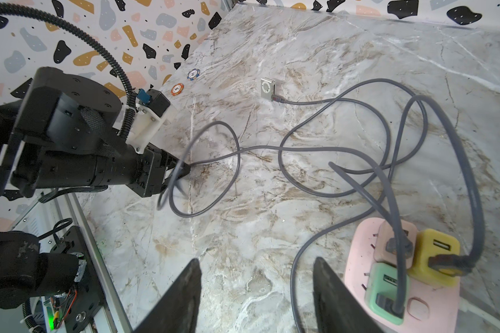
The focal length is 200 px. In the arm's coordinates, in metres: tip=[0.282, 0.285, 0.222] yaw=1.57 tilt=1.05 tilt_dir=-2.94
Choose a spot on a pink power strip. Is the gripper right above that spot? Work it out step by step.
Pink power strip: at (358, 249)
Spot straight below the gripper: (307, 280)
Gap right in the image ≈ 0.065 m
Gap up in the image ≈ 0.030 m
Image right, in the arm's axes = (cos(yaw), sin(yaw)) = (cos(1.57), sin(1.57)) = (0.001, 1.000)
Image up, in the arm's axes = (-sin(yaw), cos(yaw)) = (-1.000, 0.001)
Move = gap right × image right + gap up × image up = 0.065 × (0.001, 1.000) + 0.030 × (-1.000, 0.001) = (-0.030, 0.065) m
New position = tip + move = (0.282, 0.285) + (-0.030, 0.065) = (0.252, 0.350) m
Distance to move = √((-0.030)² + 0.065²) = 0.072 m
Lined up (within 0.02 m)? 0.072 ≥ 0.02, so no
